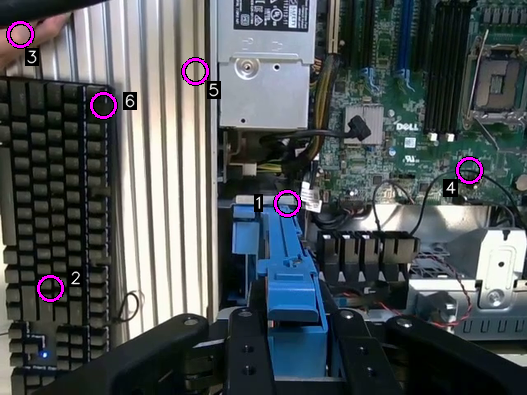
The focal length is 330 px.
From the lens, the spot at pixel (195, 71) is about 38.1 centimeters away.
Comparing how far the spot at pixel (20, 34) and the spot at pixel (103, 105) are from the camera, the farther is the spot at pixel (103, 105).
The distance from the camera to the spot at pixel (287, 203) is 25.2 centimeters.
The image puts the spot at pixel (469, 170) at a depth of 38.0 centimeters.
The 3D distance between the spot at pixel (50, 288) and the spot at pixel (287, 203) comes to 32.6 centimeters.
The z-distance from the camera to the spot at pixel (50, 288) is 38.9 centimeters.
